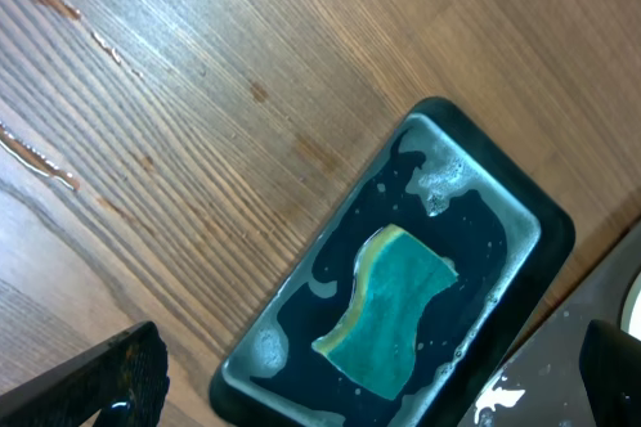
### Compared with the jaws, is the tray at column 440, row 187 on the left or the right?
Right.

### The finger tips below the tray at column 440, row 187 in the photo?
Yes.

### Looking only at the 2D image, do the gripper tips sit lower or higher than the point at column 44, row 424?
Higher.

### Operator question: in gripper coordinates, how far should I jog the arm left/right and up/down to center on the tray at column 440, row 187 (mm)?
Right: 56 millimeters / down: 75 millimeters.

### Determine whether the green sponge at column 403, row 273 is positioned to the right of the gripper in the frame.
Yes.

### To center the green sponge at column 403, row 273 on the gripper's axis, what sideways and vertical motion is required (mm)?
Right: 24 millimeters / down: 134 millimeters.

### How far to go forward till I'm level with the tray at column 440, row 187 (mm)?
Approximately 247 millimeters.

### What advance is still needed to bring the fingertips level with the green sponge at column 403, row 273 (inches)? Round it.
Approximately 8 inches.

